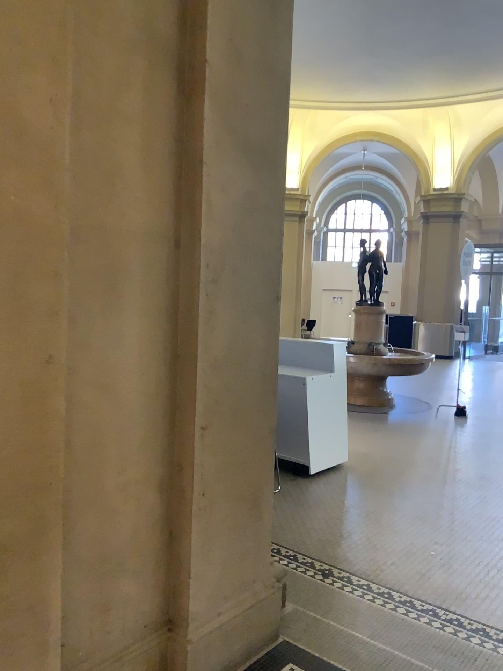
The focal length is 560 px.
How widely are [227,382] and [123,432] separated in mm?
490

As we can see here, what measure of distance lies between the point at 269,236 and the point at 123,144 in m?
0.75

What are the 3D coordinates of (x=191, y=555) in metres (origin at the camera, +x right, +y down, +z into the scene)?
(-0.24, 0.91, 2.23)

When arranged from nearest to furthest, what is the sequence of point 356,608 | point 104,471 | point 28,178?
point 28,178, point 104,471, point 356,608

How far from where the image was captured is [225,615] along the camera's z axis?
2.32 meters

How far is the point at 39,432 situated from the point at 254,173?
133cm

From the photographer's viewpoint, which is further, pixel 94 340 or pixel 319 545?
pixel 319 545

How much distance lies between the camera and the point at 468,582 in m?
3.15

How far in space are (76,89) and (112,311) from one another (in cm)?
72

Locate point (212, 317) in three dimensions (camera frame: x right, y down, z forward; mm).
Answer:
(-151, -43, 2201)

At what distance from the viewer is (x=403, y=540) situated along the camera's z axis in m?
3.66

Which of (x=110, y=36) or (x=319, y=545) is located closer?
(x=110, y=36)

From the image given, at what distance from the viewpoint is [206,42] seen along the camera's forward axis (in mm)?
2078

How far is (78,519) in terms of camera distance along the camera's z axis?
6.17 feet

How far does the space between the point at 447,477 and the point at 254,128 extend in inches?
150

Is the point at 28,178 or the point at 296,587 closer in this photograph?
the point at 28,178

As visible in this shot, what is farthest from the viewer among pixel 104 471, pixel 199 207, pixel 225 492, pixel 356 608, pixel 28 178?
pixel 356 608

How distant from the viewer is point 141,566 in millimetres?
2100

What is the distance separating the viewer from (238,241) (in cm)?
230

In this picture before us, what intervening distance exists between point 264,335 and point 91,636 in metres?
1.32

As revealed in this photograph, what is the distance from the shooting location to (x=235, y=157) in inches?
88.3

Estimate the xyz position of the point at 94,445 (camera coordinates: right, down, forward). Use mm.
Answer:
(-535, 402, 1913)

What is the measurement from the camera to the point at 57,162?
1.62 metres
